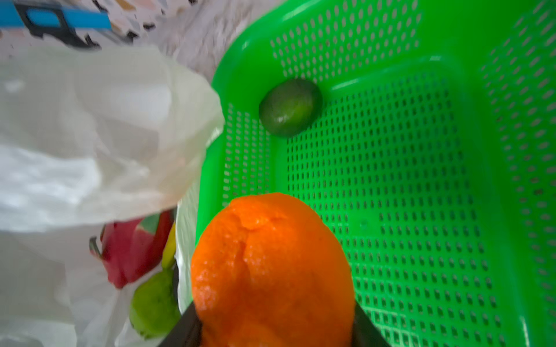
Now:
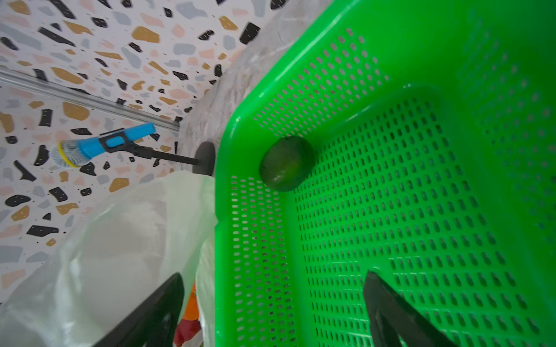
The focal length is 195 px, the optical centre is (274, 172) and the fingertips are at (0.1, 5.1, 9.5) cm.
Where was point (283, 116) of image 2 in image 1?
[298, 54]
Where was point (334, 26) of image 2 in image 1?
out of view
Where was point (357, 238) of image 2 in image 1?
[350, 192]
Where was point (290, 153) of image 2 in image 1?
[304, 93]
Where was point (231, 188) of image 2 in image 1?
[228, 117]
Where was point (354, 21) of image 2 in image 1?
out of view
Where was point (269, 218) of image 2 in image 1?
[259, 161]
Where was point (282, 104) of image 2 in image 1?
[301, 39]
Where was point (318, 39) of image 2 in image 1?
out of view
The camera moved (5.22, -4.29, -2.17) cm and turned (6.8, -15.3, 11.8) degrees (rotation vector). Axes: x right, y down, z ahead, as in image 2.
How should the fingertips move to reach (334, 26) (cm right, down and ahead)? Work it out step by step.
Same point in image 1: out of view, so can't triangulate
Depth ≈ 15.0 cm
Right of the camera ≈ 4.6 cm
Down from the camera ≈ -10.5 cm
From the fingertips = (right, down, depth) − fingertips = (4.6, -10.5, 15.0) − (0.1, 5.1, 9.5) = (4.5, -15.6, 5.5) cm
Would closing now pinch that exact spot? no
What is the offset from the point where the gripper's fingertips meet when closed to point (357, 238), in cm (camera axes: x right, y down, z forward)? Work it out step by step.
Same point in image 1: (350, 192)
Lens distortion: small
Without the rotation = (350, 192) rotated by (-6.8, 15.3, -11.8) degrees = (426, 196)
Shift in x = 426 − 357 = 69 px
Pixels from centre = 426 − 274 = 152 px
Depth = (focal length × move right − pixels from centre × move ahead) / shift = (195 × 5.22 − 152 × (-2.17)) / 69 = (1017.9 − (-329.84)) / 69 = 1347.74 / 69 = 19.5 cm
Right of the camera ≈ 8.4 cm
Down from the camera ≈ 6.2 cm
From the fingertips = (right, down, depth) − fingertips = (8.4, 6.2, 19.5) − (0.1, 5.1, 9.5) = (8.3, 1.1, 10.0) cm
Would closing now pinch that exact spot? no
